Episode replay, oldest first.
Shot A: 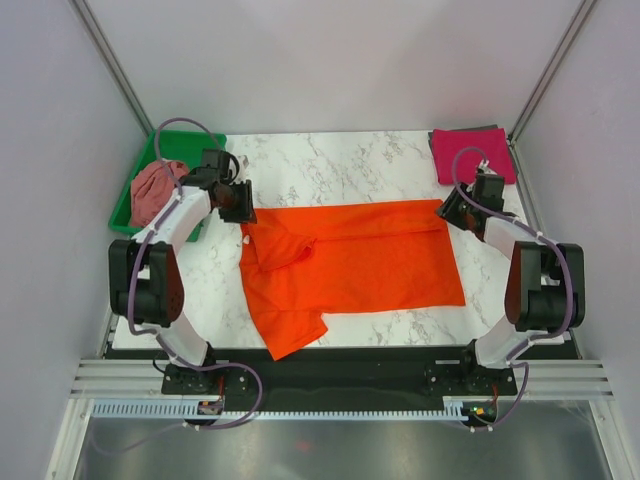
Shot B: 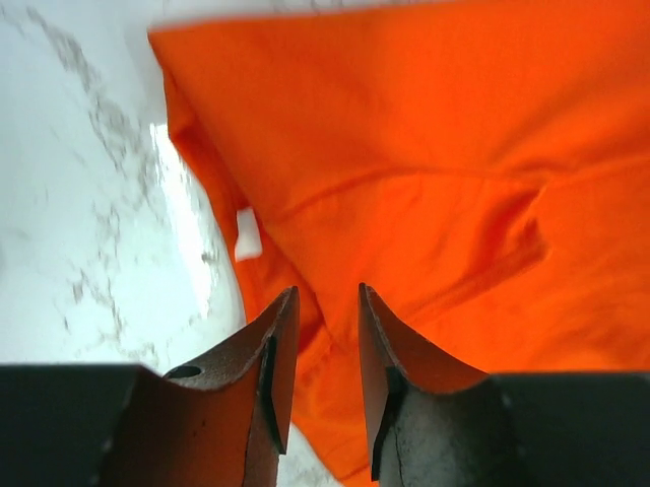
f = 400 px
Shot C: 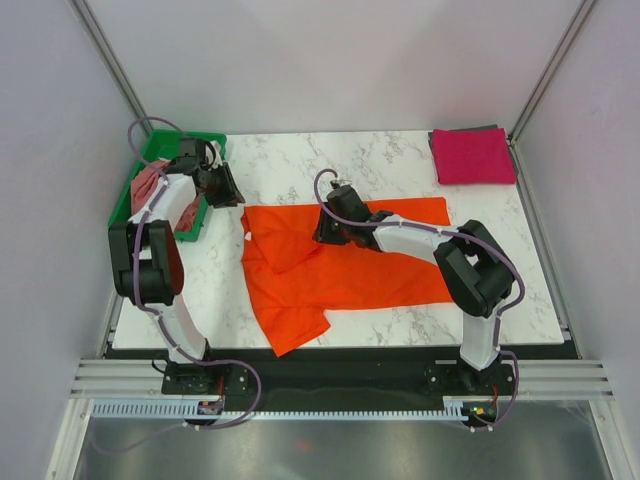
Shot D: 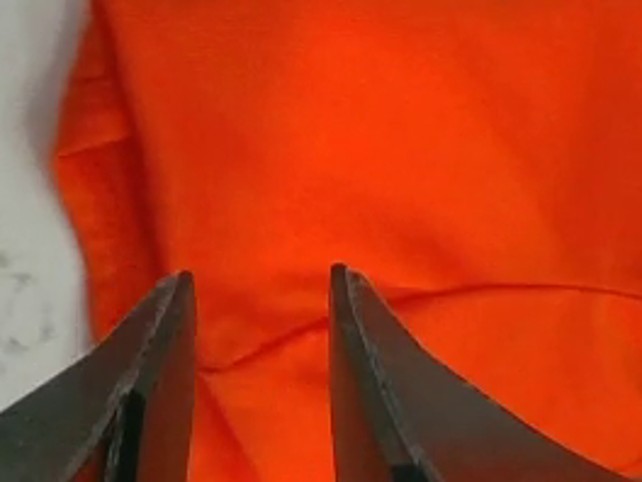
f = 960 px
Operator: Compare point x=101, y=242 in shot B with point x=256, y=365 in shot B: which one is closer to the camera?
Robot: Point x=256, y=365 in shot B
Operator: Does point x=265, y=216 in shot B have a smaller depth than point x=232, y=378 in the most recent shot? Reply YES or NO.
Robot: YES
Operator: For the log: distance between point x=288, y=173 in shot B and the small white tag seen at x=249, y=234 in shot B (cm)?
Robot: 4.2 cm
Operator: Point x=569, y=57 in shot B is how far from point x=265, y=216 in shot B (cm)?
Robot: 19.4 cm
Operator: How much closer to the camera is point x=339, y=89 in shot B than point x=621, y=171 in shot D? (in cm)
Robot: 9.0 cm
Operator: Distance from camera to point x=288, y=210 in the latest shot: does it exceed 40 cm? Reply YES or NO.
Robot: NO
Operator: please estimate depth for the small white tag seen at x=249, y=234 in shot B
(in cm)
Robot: 22.4 cm
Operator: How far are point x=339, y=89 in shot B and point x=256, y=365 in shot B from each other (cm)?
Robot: 16.1 cm
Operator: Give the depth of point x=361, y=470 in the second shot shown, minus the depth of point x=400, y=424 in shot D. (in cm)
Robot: 22.6 cm
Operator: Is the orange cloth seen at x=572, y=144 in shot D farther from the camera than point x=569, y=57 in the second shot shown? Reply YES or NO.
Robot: YES
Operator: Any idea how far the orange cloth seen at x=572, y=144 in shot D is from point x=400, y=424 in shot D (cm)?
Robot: 20.4 cm
